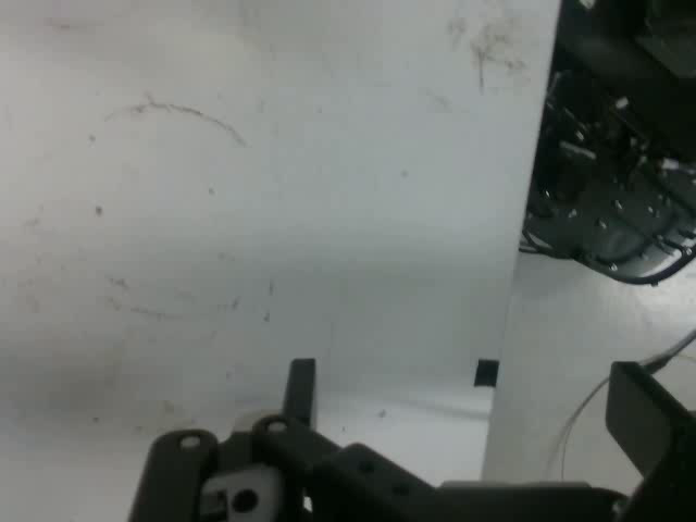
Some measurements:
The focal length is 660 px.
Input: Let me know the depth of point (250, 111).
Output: 33.0 centimeters
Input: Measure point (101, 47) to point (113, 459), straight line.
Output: 22.4 centimeters
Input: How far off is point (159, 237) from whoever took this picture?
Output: 34.2 centimeters
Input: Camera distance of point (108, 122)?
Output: 32.0 centimeters
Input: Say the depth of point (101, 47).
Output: 30.9 centimeters
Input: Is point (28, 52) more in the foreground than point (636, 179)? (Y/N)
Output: Y
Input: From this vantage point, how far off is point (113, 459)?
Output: 37.7 centimeters
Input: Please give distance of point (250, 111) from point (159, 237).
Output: 8.1 centimeters
